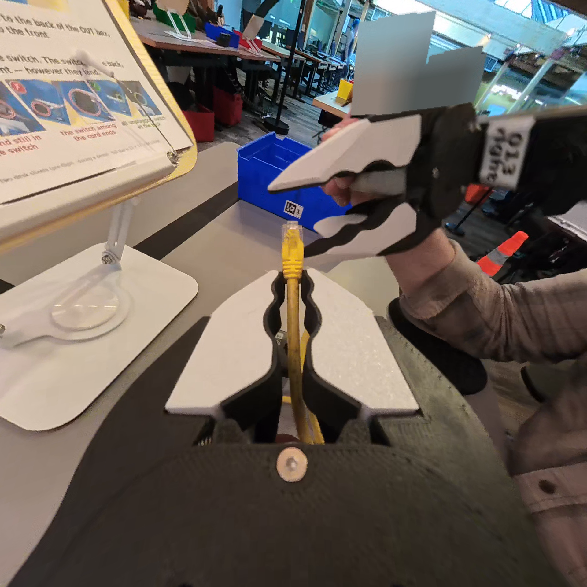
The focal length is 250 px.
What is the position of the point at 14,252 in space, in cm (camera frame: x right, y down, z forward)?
(-36.2, -5.4, 31.9)

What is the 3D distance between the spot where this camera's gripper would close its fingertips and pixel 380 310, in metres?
0.354

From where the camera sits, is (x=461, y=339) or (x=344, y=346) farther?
(x=461, y=339)

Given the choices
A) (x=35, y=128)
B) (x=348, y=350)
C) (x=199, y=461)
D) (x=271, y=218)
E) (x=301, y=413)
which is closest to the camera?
(x=199, y=461)

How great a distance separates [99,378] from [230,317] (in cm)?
24.7

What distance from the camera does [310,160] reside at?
12.6cm

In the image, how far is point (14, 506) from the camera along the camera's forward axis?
184mm

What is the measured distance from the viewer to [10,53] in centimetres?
16.5

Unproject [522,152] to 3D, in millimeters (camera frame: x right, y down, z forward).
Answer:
(139, -86, 150)

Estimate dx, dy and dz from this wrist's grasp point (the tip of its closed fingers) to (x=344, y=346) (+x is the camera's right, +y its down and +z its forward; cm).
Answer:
(1.6, 2.8, -6.2)

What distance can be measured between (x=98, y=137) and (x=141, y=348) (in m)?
0.207

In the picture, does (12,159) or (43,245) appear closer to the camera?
(12,159)

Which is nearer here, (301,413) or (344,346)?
(344,346)

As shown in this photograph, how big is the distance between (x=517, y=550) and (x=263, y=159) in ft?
2.369

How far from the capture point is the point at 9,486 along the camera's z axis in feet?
0.622

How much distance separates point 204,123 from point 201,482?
2973mm

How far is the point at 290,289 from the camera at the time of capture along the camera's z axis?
5.13 inches

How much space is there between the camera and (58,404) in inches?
8.96

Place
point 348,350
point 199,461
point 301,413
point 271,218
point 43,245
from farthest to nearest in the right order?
1. point 271,218
2. point 43,245
3. point 301,413
4. point 348,350
5. point 199,461

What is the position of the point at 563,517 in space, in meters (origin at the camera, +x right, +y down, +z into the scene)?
(0.279, 0.231, 0.254)

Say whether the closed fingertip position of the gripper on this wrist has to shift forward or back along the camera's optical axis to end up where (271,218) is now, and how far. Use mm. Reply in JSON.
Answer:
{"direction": "forward", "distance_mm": 407}

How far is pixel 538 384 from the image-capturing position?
410mm

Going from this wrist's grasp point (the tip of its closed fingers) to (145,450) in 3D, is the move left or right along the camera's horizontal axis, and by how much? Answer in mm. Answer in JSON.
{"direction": "left", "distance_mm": 33}

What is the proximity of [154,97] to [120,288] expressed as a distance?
0.723ft

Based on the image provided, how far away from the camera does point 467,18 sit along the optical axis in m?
4.783

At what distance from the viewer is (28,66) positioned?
17.1 centimetres

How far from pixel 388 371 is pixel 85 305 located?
1.138ft
